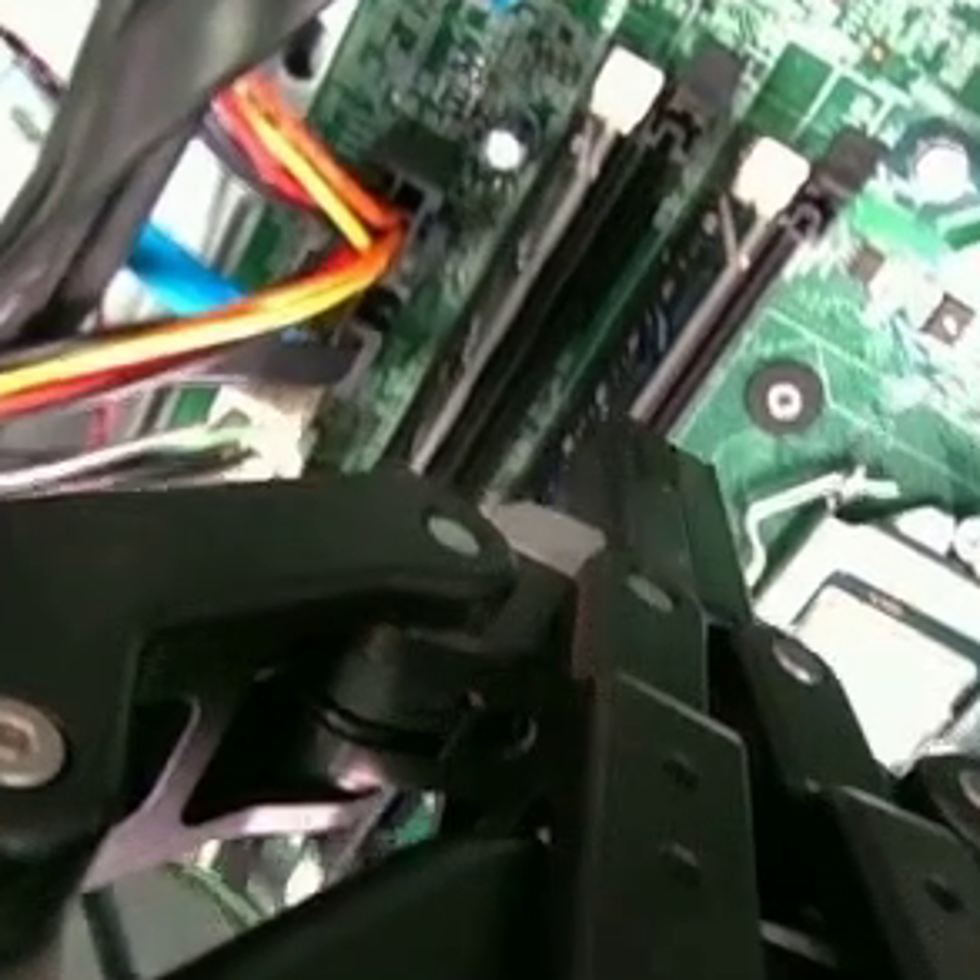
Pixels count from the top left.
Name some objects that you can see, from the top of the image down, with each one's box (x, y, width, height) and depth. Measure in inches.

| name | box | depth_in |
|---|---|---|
| black RAM slot | [415, 90, 297, 402] | 7.3 |
| black RAM slot | [515, 134, 368, 368] | 7.0 |

